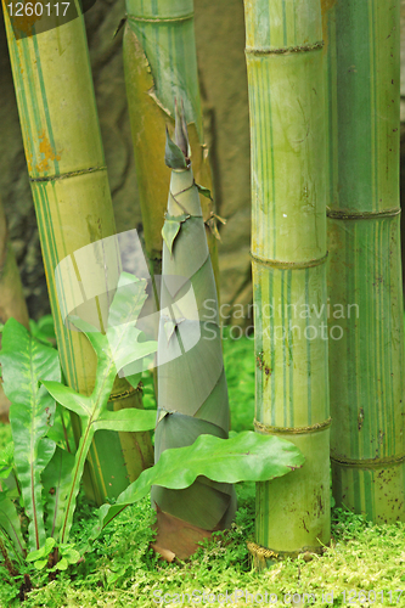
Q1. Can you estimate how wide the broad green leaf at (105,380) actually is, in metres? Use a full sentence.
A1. The breadth of the broad green leaf at (105,380) is about 0.138 m.

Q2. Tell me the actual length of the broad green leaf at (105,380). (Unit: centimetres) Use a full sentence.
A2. The real-world length of the broad green leaf at (105,380) comes to approximately 35.5 cm.

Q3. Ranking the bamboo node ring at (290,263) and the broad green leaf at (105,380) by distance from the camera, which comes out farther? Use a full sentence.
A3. Of the two, the bamboo node ring at (290,263) and the broad green leaf at (105,380), the farther is the broad green leaf.

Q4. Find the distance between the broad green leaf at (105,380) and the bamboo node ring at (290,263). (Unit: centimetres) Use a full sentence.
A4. Measured point to point, the broad green leaf at (105,380) and the bamboo node ring at (290,263) are 28.6 cm apart.

